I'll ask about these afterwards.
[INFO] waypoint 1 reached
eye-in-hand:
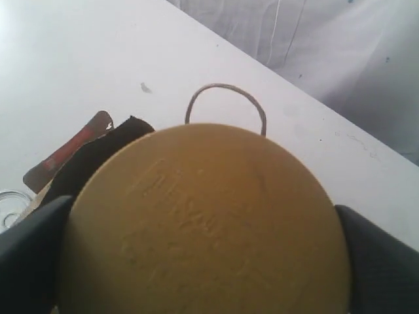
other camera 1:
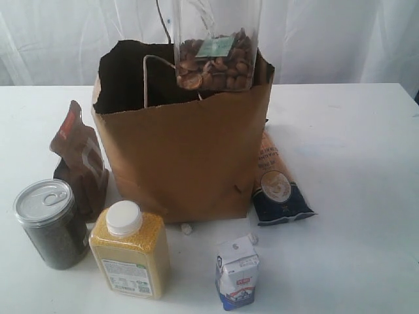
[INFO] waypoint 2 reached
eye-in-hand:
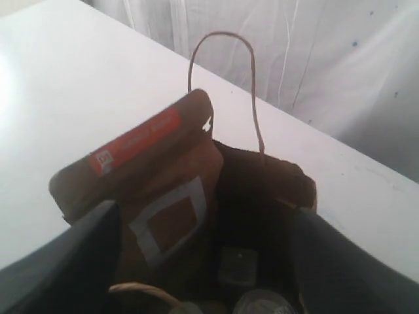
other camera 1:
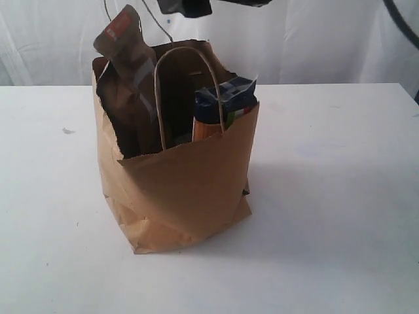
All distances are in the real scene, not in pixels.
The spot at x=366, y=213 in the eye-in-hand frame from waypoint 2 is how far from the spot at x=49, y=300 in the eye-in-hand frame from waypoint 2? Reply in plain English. Roughly 55.6 centimetres in a straight line.
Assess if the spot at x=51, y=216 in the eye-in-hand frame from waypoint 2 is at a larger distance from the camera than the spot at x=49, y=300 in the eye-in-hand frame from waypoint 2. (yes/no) Yes
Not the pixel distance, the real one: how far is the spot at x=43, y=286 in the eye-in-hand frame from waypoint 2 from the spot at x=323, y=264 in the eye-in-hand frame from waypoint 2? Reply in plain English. My estimate is 6.3 centimetres.
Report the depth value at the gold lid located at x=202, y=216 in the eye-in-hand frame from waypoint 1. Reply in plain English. It's roughly 7.6 centimetres from the lens.
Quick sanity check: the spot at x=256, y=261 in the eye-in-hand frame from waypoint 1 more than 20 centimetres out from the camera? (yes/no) No
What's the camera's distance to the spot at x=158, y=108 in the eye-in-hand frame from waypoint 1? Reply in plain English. Estimated at 58.1 centimetres.
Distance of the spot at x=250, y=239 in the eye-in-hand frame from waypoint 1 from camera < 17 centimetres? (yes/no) Yes
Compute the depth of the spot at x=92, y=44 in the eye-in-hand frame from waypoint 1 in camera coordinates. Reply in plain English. Looks like 61.9 centimetres.
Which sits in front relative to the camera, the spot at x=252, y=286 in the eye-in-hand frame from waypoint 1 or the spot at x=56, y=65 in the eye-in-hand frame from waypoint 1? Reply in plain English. The spot at x=252, y=286 in the eye-in-hand frame from waypoint 1 is closest.
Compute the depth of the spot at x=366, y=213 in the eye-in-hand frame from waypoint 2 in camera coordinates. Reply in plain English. Approximately 53.3 centimetres.
